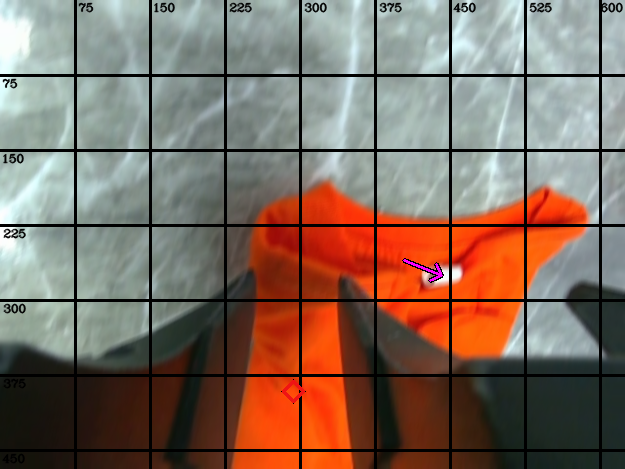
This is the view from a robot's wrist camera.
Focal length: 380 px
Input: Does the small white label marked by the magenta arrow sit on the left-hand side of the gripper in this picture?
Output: Nope.
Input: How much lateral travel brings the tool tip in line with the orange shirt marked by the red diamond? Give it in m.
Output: left by 0.003
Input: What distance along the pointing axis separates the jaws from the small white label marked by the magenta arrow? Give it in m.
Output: 0.041
